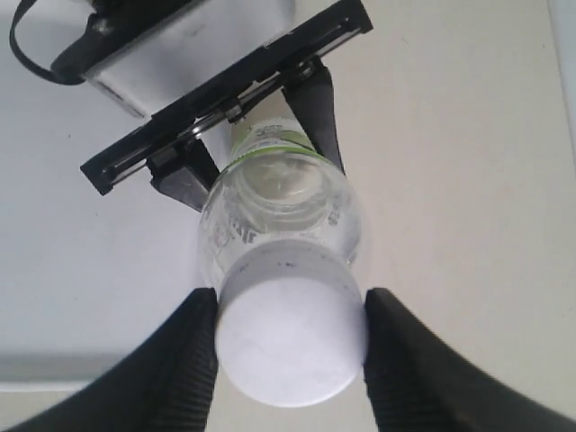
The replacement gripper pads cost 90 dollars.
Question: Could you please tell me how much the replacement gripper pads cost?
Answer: 90 dollars

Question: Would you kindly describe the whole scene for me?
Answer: A clear, rounded container with a smooth, pale round end and a green band sits in the middle of the view, close to a black gripper mechanism. Dark fingers reach in from the bottom edge on both sides of the pale end. The background is made up of plain white and cream surfaces.

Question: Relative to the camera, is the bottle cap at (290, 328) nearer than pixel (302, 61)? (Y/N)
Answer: Y

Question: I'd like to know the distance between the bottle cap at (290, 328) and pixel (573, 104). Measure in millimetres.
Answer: roughly 434 millimeters

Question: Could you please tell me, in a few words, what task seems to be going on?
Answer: Gripping or handling a clear container

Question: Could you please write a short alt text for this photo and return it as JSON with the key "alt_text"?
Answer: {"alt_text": "A wrist-camera view of a black gripper near a clear, rounded container with a smooth white end, above pale surfaces."}

